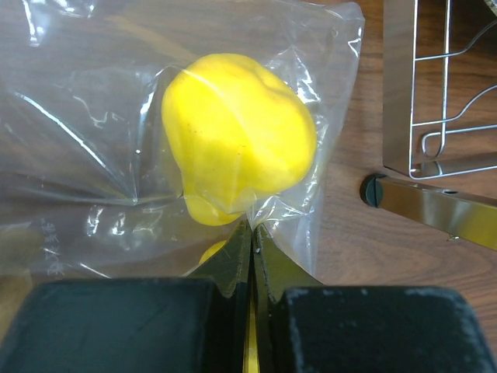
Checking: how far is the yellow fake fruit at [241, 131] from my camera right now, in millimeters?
I'd estimate 128 millimeters.
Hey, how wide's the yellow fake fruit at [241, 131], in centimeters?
Something like 6.3 centimeters.
